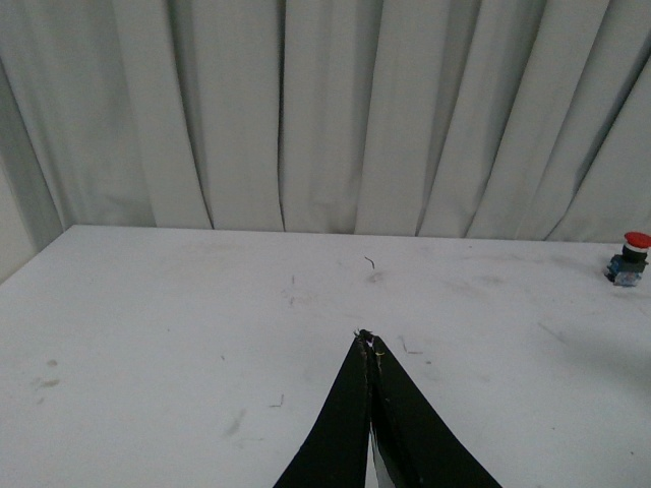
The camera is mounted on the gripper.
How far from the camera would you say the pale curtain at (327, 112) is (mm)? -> ~569mm
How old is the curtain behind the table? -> Can't tell from the photo.
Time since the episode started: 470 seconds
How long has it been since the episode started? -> 470 seconds
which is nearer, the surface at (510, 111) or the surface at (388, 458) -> the surface at (388, 458)
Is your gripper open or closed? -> It looks closed.
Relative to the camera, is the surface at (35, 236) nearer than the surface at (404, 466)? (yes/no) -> no
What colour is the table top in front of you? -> The table top is white.
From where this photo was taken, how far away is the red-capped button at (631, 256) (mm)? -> ~582mm
